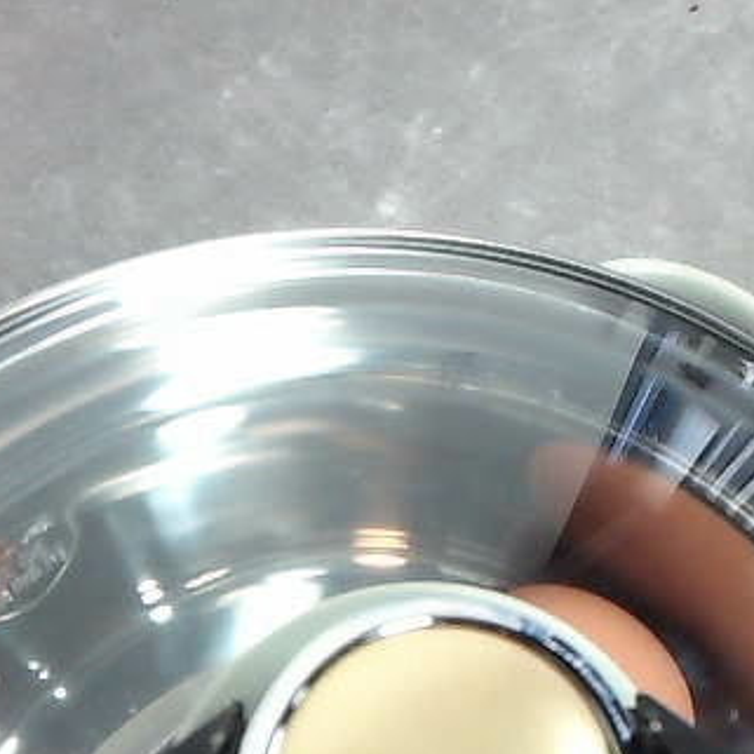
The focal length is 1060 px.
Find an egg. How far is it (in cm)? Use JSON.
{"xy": [607, 625], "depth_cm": 19.8}
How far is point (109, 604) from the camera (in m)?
0.197
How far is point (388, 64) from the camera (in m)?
0.433
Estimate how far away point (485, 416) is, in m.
0.203
